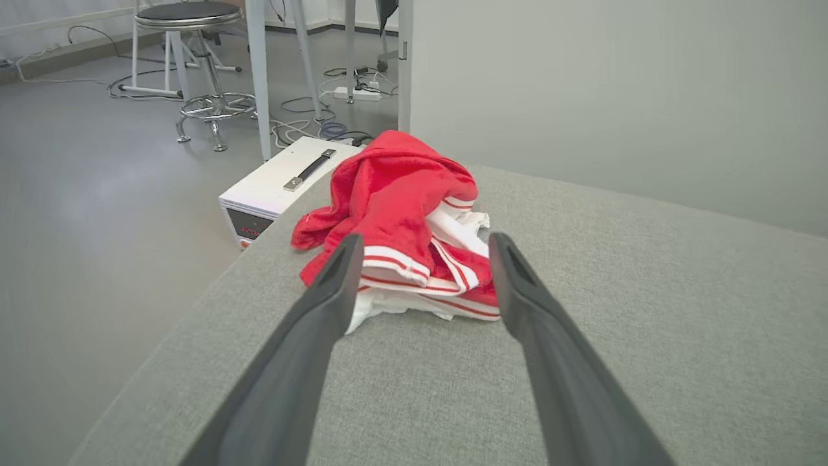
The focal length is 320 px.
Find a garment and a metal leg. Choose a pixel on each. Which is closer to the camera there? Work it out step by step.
Garment: at (403, 191), depth ≈ 24.9 cm
Metal leg: at (349, 70), depth ≈ 151.2 cm
Depths: 24.9 < 151.2
Closer: garment
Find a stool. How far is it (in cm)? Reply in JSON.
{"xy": [194, 17], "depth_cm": 90.7}
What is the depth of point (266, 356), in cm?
6.4
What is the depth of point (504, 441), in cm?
19.6
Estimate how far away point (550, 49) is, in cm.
53.5
